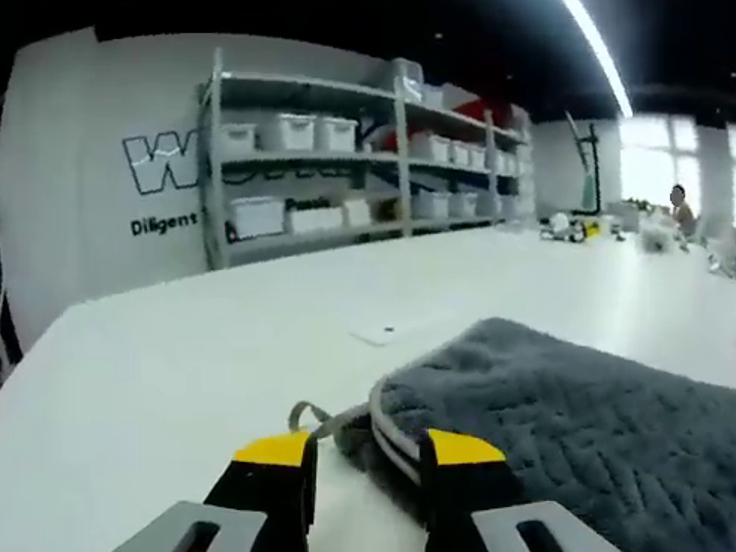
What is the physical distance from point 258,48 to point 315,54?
58.9cm

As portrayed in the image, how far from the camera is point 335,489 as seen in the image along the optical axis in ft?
0.44

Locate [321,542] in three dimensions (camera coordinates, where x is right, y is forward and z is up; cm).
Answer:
(-2.0, 10.2, -11.6)

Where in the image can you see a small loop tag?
[311, 417]

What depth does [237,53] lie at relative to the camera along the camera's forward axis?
2084mm

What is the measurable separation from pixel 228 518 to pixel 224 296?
0.51m

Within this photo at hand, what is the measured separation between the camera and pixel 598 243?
948 millimetres

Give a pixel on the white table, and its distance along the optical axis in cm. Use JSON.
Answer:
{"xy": [147, 384], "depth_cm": 22.7}

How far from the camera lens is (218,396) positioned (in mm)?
218

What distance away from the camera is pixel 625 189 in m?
4.05

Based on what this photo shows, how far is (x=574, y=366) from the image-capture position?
16.6 centimetres

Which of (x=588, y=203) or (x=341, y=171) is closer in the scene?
(x=588, y=203)

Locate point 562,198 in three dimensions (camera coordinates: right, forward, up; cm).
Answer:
(340.3, 470.8, 138.9)

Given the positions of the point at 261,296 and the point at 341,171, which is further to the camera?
the point at 341,171

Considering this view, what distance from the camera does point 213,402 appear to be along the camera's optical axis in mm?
210

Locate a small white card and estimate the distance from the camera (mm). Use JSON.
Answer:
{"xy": [379, 333], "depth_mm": 332}

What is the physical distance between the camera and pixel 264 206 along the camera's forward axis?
2111 millimetres

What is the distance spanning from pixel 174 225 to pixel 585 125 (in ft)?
21.18

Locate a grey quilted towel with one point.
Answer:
(597,428)

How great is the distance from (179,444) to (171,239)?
2330 millimetres

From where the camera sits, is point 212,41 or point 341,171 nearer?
point 212,41
